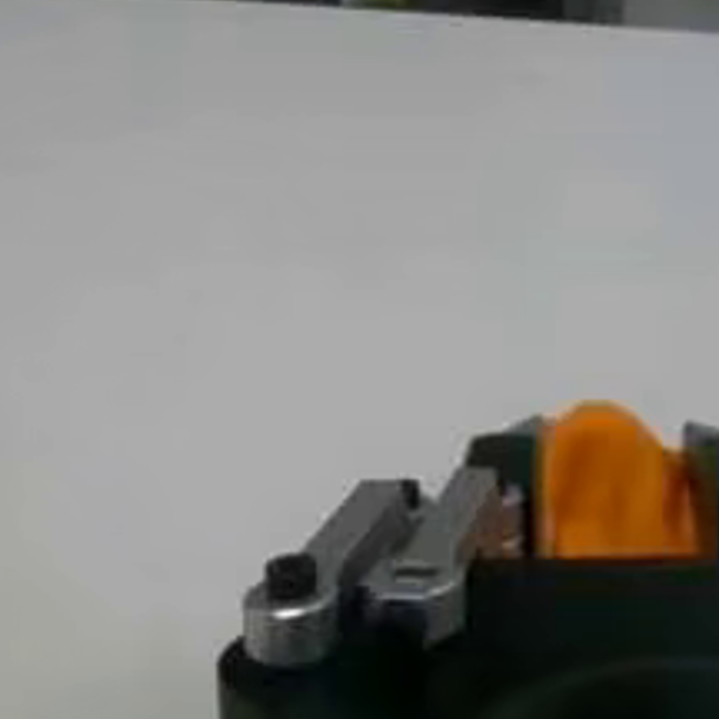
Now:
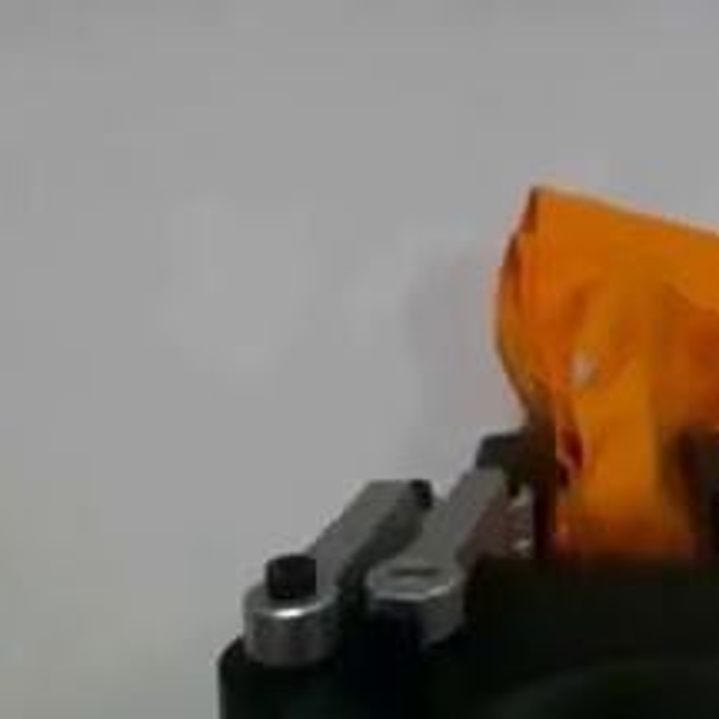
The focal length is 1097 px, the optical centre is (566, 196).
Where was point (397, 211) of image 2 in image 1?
out of view
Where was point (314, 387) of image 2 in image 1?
out of view
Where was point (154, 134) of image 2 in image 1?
out of view
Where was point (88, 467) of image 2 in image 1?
out of view
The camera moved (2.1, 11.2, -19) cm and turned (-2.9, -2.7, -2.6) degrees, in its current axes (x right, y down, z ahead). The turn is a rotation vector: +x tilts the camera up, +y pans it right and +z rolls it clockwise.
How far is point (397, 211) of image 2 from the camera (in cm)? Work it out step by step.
Same point in image 1: out of view, so can't triangulate
Depth ≈ 28.5 cm
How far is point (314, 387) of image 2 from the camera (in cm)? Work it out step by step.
Same point in image 1: out of view, so can't triangulate
Depth ≈ 22.8 cm
